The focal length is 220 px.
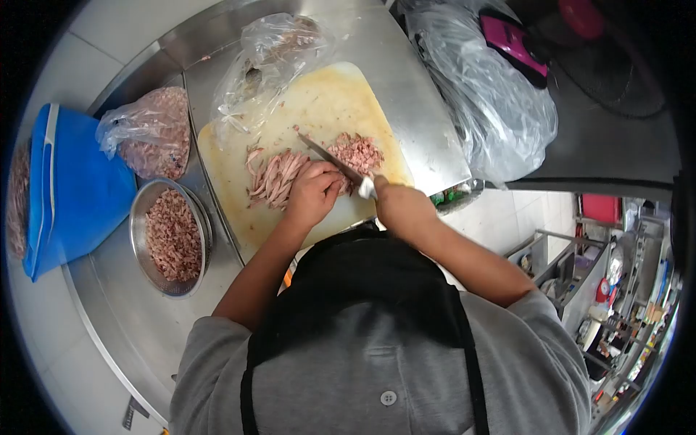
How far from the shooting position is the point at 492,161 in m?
0.485

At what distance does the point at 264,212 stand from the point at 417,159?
0.347m

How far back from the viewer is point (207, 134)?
378 mm

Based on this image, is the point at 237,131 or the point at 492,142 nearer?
the point at 237,131

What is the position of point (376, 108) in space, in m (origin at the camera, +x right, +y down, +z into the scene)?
(0.060, -0.246, 0.418)

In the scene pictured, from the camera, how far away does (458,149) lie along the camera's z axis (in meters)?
0.484

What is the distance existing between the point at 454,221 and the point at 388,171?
1109 mm

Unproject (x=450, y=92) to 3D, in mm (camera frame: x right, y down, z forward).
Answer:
(250, -326, 432)

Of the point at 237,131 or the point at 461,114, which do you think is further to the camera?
the point at 461,114

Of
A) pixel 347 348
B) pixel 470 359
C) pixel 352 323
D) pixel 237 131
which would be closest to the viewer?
pixel 470 359

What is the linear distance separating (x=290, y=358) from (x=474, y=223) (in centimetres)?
150.1

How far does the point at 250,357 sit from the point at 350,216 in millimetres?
326

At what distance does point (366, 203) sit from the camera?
0.458 m

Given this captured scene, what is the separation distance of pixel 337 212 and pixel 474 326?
31.7 centimetres

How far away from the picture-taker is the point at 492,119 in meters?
0.404

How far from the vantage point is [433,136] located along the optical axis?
0.471m

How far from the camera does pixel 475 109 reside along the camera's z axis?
415 mm

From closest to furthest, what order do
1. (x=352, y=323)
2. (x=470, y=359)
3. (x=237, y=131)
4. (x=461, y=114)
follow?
(x=470, y=359), (x=352, y=323), (x=237, y=131), (x=461, y=114)

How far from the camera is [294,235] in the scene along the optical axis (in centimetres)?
36.6

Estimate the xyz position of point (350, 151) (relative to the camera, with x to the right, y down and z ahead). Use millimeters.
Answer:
(4, -147, 421)

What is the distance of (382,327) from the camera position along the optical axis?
0.698 ft

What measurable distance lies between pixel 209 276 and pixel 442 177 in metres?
0.604

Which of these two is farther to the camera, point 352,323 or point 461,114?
point 461,114
